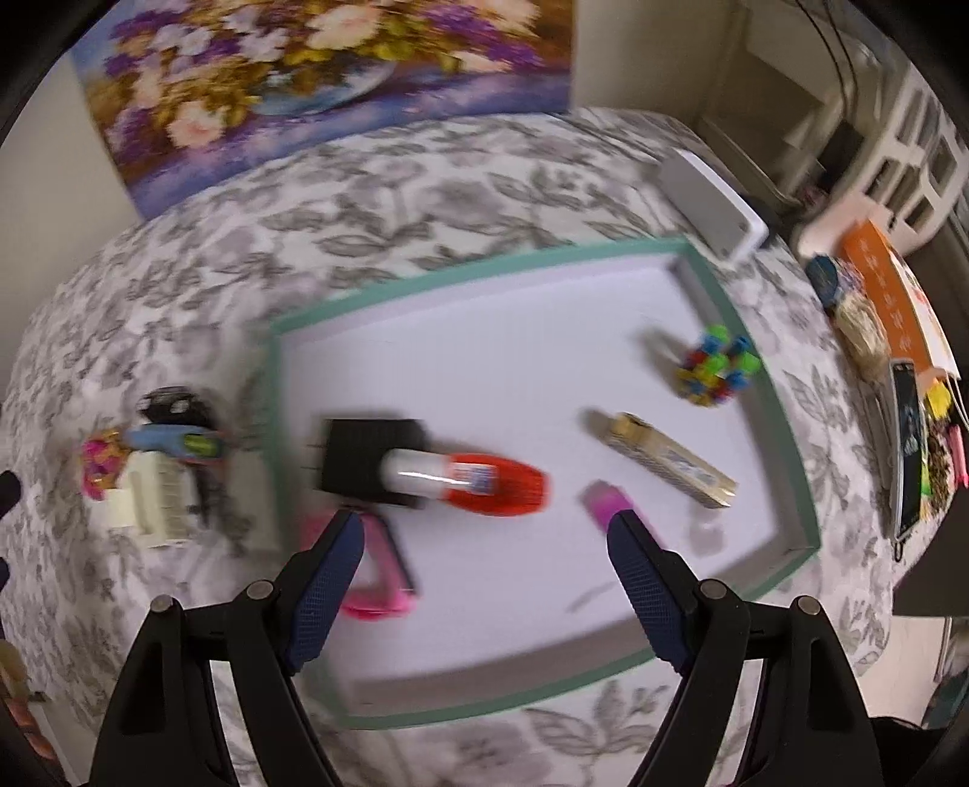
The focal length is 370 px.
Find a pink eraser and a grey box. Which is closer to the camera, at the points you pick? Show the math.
Pink eraser: at (608, 502), depth ≈ 18.6 cm
Grey box: at (712, 202), depth ≈ 23.3 cm
Compare the depths: 18.6 < 23.3
Closer to the camera: pink eraser
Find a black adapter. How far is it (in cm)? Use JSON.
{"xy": [358, 463], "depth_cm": 17.0}
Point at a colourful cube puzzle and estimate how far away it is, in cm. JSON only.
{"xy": [717, 366], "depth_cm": 17.3}
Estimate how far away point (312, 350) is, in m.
0.22
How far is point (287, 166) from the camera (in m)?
0.30
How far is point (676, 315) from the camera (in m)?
0.23
